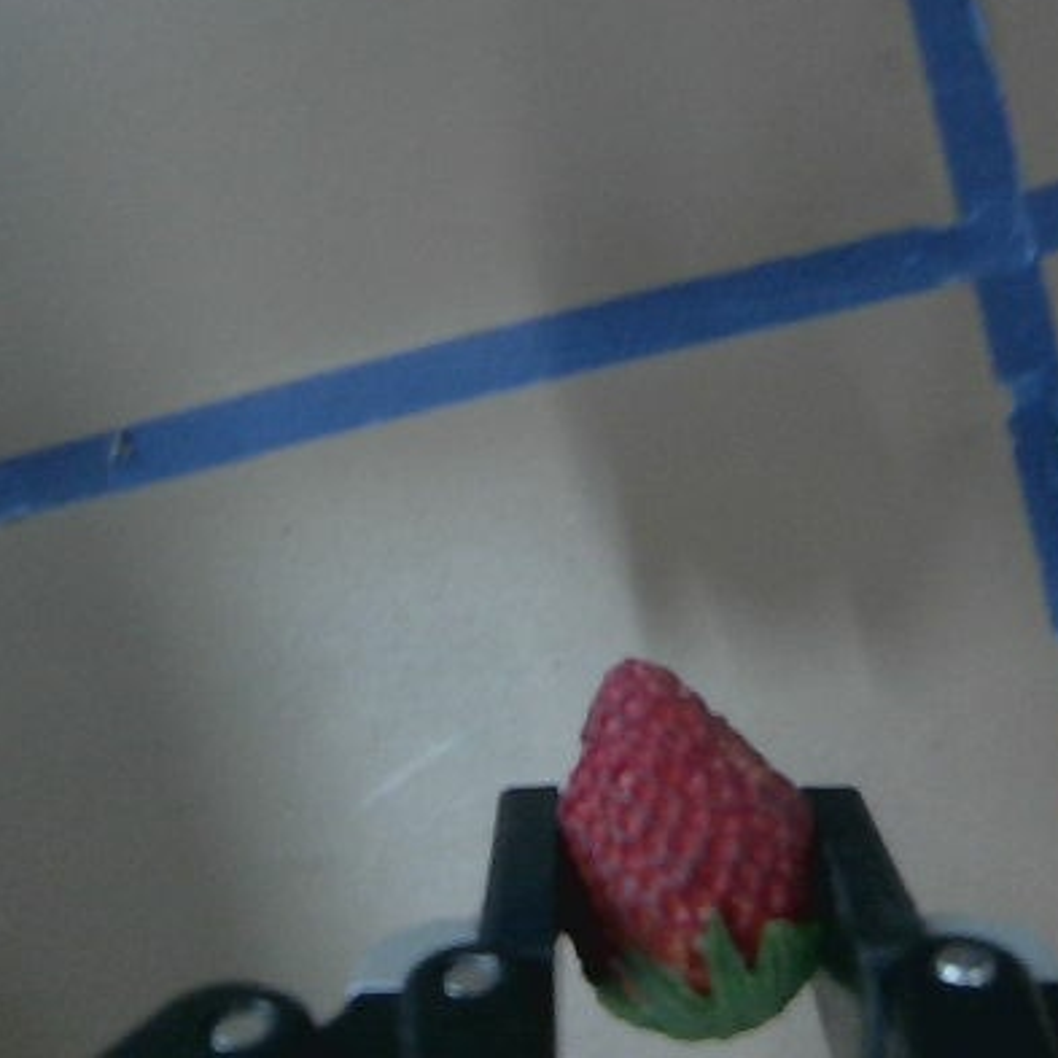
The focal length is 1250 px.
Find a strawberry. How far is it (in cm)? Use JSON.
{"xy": [685, 830], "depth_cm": 13.5}
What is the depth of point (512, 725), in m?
0.198
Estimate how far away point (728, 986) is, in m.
0.128
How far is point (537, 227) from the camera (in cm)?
18.8
